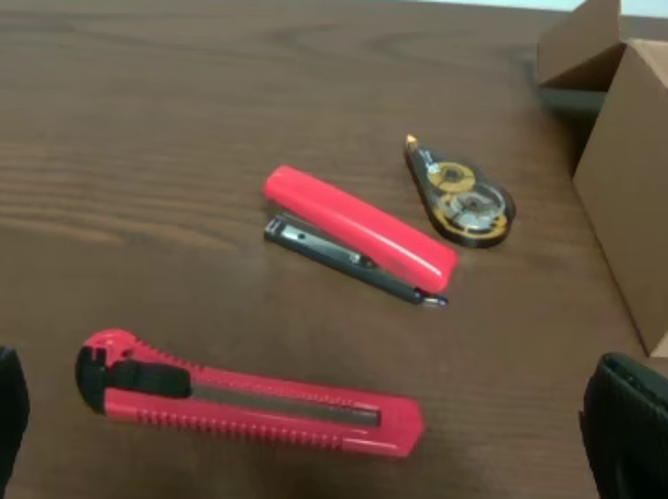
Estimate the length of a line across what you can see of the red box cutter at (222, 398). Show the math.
Actual size ≈ 14.0 cm
Edge pixels: (78, 364), (413, 444)
Size in the image = √((413 - 78)² + (444 - 364)²) = 344 px
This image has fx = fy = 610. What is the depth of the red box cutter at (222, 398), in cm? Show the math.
Depth = focal length · actual size / size in the image = 610 · 14.0 / 344 = 24.8 cm
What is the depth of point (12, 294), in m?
0.294
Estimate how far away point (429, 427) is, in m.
0.252
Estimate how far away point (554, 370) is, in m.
0.277
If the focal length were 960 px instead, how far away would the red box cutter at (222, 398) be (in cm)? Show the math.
Depth = focal length · actual size / size in the image = 960 · 14.0 / 344 = 39.1 cm
